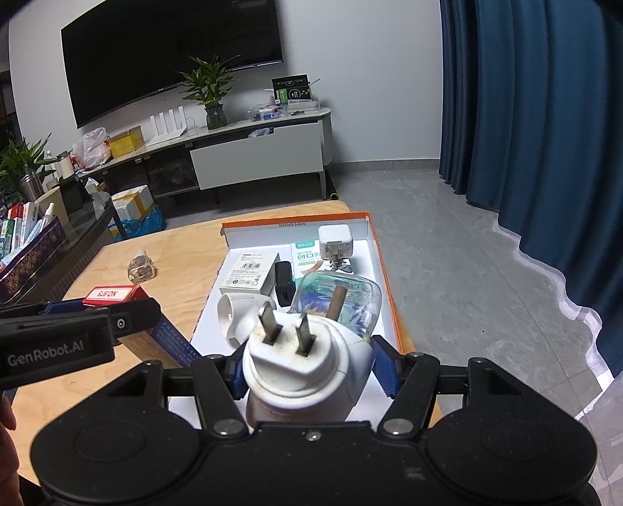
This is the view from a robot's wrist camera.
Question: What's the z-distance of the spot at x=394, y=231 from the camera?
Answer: 1193 millimetres.

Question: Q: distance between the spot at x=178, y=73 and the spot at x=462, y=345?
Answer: 1815 millimetres.

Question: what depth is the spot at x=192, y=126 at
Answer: 1459 millimetres.

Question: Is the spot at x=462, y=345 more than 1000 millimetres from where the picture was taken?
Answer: No.

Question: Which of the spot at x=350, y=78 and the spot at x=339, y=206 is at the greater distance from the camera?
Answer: The spot at x=350, y=78.

